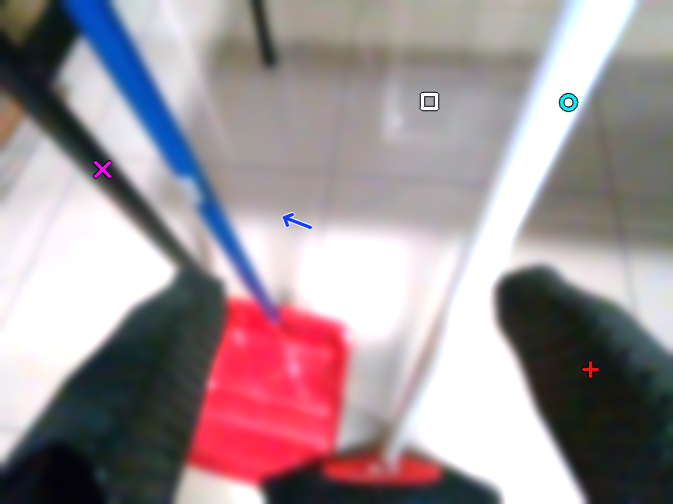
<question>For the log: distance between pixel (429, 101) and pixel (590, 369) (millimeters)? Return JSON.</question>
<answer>{"result_mm": 871}</answer>
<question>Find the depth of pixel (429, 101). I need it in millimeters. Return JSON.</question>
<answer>{"result_mm": 867}</answer>
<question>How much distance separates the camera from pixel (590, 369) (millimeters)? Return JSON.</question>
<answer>{"result_mm": 71}</answer>
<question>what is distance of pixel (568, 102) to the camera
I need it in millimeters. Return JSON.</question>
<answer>{"result_mm": 146}</answer>
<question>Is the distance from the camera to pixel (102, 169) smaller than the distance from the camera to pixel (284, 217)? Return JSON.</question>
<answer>{"result": true}</answer>
